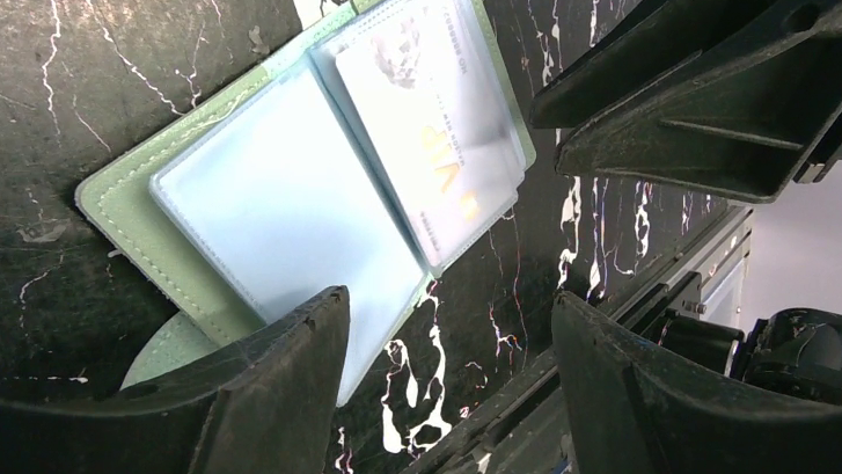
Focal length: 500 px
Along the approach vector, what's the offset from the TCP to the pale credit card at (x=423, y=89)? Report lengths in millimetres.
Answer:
71 millimetres
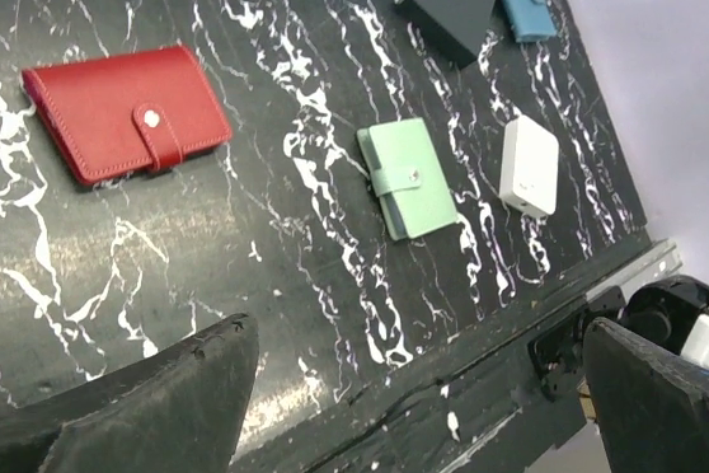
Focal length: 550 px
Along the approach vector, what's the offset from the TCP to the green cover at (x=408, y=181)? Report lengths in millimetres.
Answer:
288 millimetres
